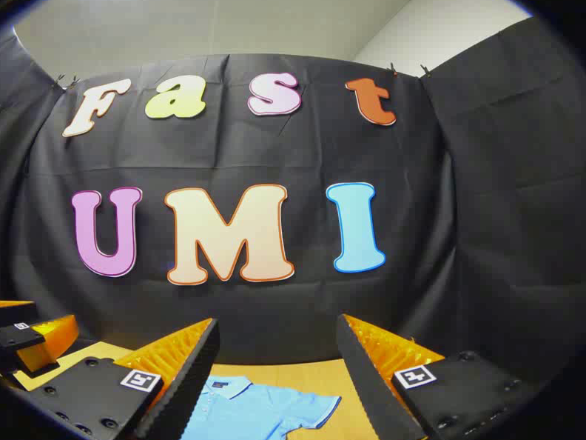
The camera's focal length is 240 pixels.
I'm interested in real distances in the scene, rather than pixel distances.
Measured point to point, pixel (104,217) and pixel (273,168) are 550 millimetres apart.
The real-world distance between pixel (255,281) and pixel (313,169) is approximately 425 millimetres.
Looking through the camera, pixel (104,217) is about 529 millimetres away.
Seen from the camera, pixel (393,285) lies at a depth of 700 millimetres.
When pixel (297,330) and pixel (313,169) are compared by camera distance, the farther is pixel (313,169).
In this image, the depth of pixel (273,168) is roughly 715 millimetres.
Of pixel (255,281) and pixel (322,160), the camera is farther from pixel (322,160).
